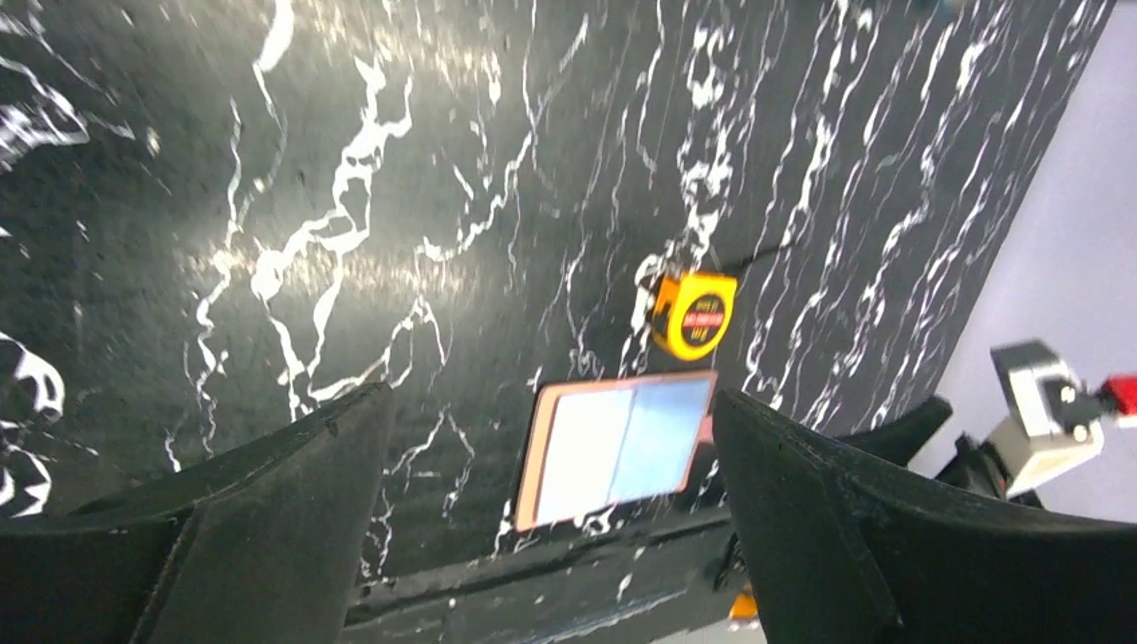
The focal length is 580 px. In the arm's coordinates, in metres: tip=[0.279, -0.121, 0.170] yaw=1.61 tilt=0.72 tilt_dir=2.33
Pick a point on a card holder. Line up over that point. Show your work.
Card holder: pixel (618, 450)
Spot straight below the gripper: (369, 250)
Error right in the picture ~ 0.152 m
Error up in the picture ~ -0.168 m
Picture right, in the arm's axes = (cos(yaw), sin(yaw)) = (cos(1.61), sin(1.61)) = (-0.039, 0.999)
Picture up, in the arm's axes = (-sin(yaw), cos(yaw)) = (-0.999, -0.039)
Move = error right * picture right + error up * picture up = 0.152 * (-0.039, 0.999) + (-0.168) * (-0.999, -0.039) = (0.162, 0.158) m
New position = tip + move = (0.279, -0.121) + (0.162, 0.158) = (0.441, 0.037) m
Distance to move = sqrt(0.162**2 + 0.158**2) = 0.226 m
Lined up already (within 0.02 m)? 0.226 >= 0.02, so no
